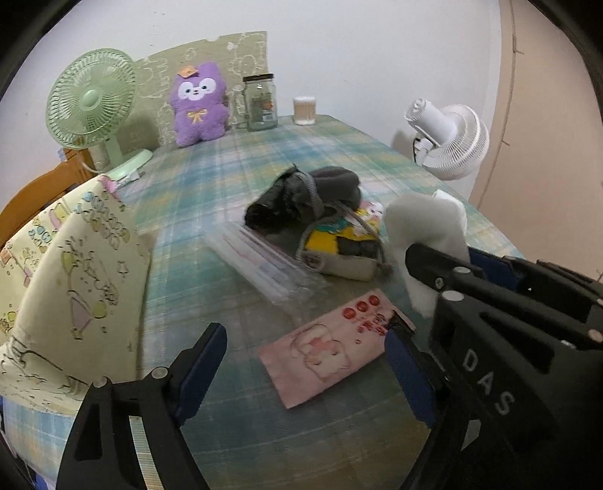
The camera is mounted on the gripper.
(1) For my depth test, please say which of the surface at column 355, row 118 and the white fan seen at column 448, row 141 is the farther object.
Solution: the surface at column 355, row 118
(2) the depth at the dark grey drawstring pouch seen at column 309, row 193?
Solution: 6.3 inches
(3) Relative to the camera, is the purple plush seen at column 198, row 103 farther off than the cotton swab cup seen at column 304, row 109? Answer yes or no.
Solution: no
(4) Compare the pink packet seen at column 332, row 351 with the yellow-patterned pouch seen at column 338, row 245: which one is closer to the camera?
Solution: the pink packet
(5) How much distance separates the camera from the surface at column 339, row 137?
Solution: 16.3 inches
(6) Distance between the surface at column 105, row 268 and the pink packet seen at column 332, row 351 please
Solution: 5.9 inches
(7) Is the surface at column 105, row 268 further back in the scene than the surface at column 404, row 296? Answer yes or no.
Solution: no
